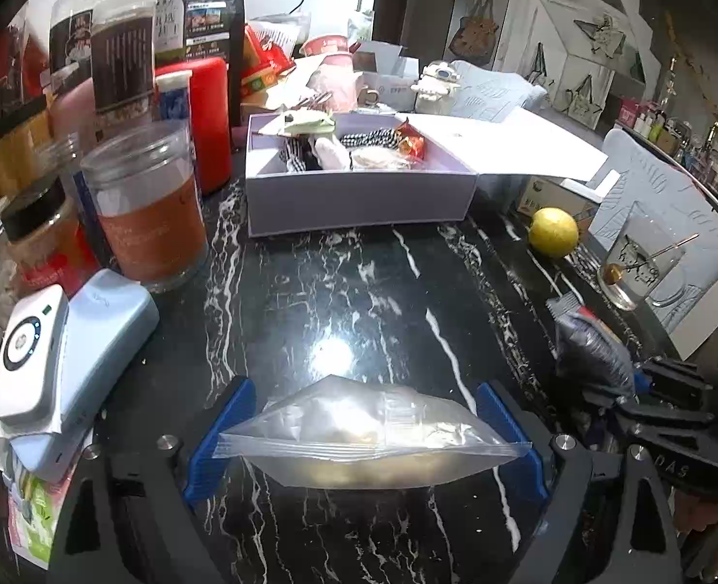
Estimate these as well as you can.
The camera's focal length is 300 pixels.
Tell me the distance between the spot at (558, 403) and the spot at (162, 131). Answer in centimetres. Return JSON.
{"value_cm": 33.9}
How far back from the lens is the black marble tabletop at (345, 308)? Answer in centimetres. Return JSON.
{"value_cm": 20.8}
Range to the spot at (554, 361)? Answer in centimetres. Return JSON.
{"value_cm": 19.4}
